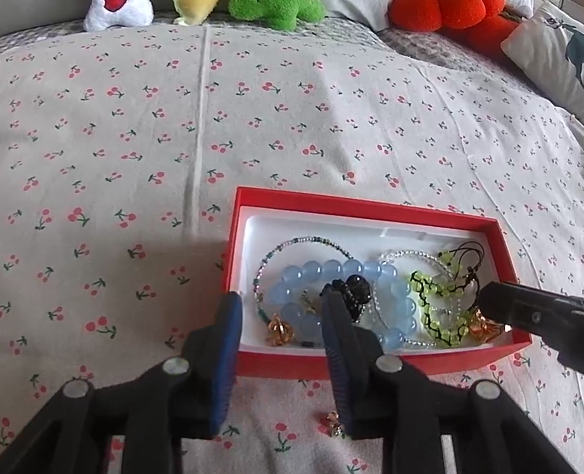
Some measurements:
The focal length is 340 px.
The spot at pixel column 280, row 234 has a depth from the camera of 18.6 cm.
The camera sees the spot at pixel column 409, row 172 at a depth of 30.8 cm.
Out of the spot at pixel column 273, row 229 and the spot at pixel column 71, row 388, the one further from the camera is the spot at pixel column 273, row 229.
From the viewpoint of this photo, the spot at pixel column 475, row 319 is 17.6 cm away.
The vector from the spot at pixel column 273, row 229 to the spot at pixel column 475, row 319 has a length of 13.2 cm.
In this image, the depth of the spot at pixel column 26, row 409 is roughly 12.1 cm.
